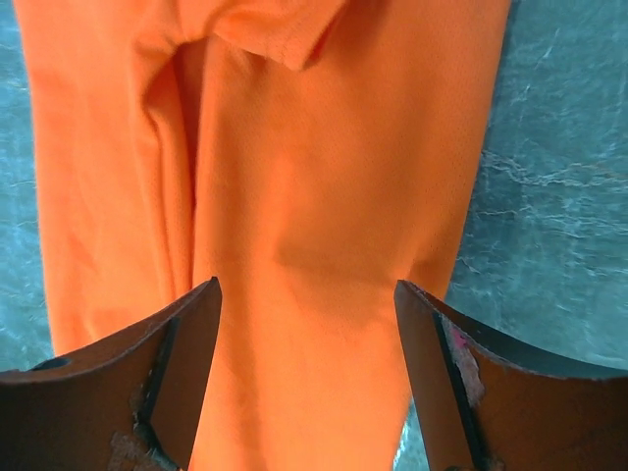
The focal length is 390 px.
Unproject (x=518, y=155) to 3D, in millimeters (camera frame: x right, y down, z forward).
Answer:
(75, -29, 138)

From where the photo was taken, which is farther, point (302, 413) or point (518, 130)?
point (302, 413)

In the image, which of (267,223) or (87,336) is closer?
(267,223)

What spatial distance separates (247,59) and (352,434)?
0.173 meters

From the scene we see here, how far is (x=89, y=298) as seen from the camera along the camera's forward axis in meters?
0.217

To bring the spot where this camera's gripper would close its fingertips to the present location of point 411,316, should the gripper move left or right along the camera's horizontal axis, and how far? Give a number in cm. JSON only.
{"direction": "right", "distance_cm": 3.5}

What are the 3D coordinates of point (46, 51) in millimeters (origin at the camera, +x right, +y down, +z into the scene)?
(-126, -87, 179)

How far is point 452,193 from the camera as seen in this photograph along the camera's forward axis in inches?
5.62

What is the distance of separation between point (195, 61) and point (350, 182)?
3.07 inches

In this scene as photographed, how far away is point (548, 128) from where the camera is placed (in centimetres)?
13.3

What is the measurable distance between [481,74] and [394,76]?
0.096ft

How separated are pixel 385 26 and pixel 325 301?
112mm

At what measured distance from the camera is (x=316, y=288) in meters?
0.172

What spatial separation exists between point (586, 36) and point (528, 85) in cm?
2.1

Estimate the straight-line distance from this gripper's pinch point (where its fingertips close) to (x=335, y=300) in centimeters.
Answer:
2.6

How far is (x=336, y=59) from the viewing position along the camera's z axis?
140 millimetres

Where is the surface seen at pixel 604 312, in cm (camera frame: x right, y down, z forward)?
(11.1, 2.9, 14.3)

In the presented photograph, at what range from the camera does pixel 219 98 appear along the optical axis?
0.149 metres

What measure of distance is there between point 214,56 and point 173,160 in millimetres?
43

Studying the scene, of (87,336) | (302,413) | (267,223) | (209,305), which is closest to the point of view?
(209,305)

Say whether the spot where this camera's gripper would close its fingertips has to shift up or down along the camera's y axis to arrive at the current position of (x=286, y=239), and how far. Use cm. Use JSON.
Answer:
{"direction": "up", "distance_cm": 1.9}

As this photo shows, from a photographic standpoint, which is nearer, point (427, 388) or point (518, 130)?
point (427, 388)

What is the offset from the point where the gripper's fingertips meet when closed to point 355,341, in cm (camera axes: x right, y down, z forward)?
(2.2, 2.7, 2.4)

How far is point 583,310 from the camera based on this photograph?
14.5cm

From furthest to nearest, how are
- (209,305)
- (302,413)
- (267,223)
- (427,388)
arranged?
(302,413)
(267,223)
(209,305)
(427,388)

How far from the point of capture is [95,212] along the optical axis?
201 millimetres

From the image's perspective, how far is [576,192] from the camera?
5.34 inches
